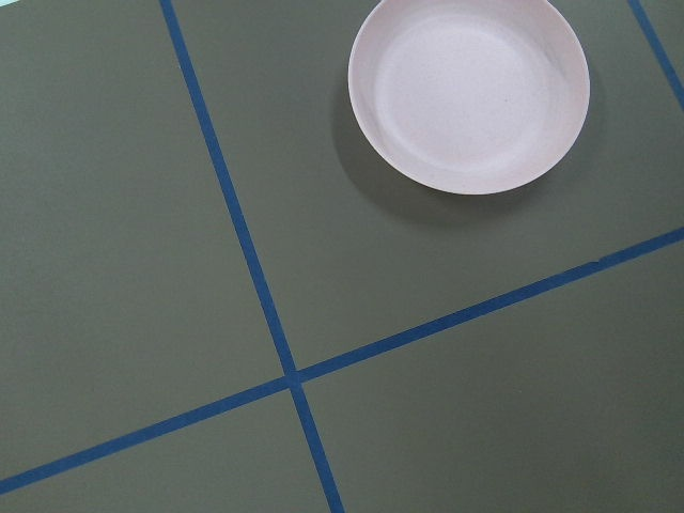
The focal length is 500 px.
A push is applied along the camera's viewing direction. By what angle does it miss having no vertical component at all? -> Around 81°
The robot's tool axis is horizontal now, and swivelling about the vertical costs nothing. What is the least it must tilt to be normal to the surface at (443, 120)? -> Around 89°
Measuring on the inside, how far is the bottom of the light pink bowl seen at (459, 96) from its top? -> Around 19 mm
